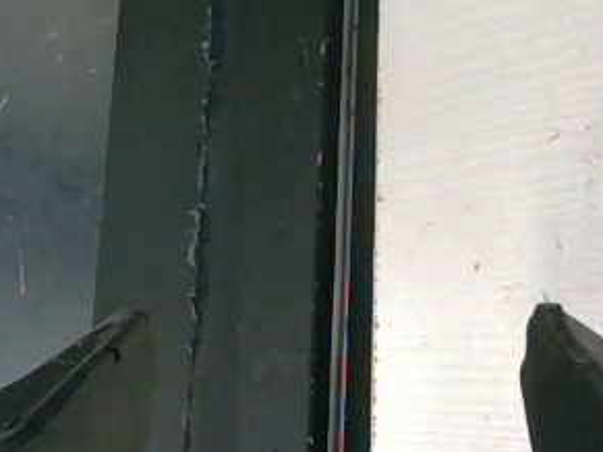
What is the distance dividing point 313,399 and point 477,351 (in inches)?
2.79

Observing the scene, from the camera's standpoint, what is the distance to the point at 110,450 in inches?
4.74

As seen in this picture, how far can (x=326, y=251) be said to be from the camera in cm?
33.8

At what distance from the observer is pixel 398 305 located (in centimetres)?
31.1

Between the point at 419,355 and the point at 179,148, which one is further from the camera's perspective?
the point at 179,148

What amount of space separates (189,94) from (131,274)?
8.4 centimetres

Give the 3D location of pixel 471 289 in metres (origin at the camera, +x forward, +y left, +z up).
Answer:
(0.293, -0.056, -0.021)

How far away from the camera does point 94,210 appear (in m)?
0.431

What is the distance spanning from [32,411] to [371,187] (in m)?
0.237

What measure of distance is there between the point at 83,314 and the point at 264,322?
0.114 meters

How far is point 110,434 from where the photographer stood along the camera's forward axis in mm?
120

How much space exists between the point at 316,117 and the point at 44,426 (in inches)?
10.42

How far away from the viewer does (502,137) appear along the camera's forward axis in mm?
294

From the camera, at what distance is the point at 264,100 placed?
0.368 m

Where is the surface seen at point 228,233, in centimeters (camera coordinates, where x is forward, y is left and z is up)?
(37.0, 2.9, -0.3)

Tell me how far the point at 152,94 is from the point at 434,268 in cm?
17.4

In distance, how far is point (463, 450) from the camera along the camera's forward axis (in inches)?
11.27

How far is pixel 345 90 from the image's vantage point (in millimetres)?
343

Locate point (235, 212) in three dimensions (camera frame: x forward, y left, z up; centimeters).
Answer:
(36.9, 2.7, 0.6)
